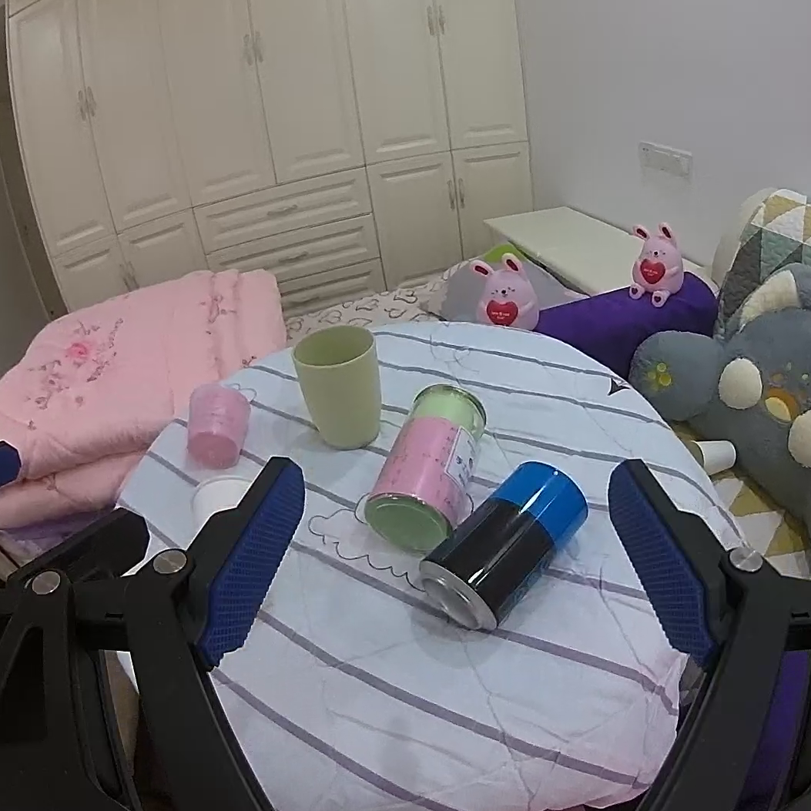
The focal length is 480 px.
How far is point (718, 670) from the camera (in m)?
0.050
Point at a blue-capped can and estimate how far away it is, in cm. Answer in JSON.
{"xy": [481, 570], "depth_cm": 25.6}
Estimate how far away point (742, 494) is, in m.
0.691
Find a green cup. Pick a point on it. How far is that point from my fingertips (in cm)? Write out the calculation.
Where the fingertips would meet: at (457, 473), depth: about 12.9 cm
Green cup: at (340, 403), depth: about 41.7 cm
Forward = object depth - fingertip depth = 41.7 - 12.9 = 28.8 cm
Right of the fingertips: about -10.3 cm
Down from the fingertips: about 1.9 cm
Straight-line distance = sqrt(forward^2 + right^2 + down^2) = sqrt(28.8^2 + (-10.3)^2 + 1.9^2) = 30.6 cm
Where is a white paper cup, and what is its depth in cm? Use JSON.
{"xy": [220, 494], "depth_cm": 31.4}
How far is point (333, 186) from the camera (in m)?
1.973
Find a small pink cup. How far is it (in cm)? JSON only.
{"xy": [216, 407], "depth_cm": 43.3}
